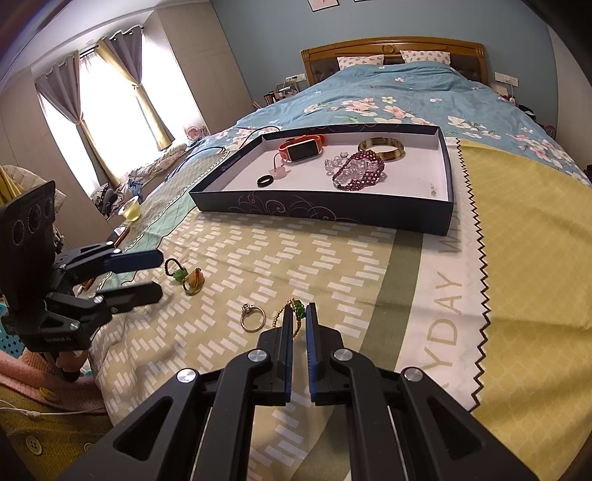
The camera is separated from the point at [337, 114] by 0.571 metres.
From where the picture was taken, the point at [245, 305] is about 0.159 metres away.
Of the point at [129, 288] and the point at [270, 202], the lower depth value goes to the point at [129, 288].
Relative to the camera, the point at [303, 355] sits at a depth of 0.127 metres.
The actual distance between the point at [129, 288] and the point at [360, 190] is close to 0.223 metres.
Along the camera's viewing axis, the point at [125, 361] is 0.152 metres out.
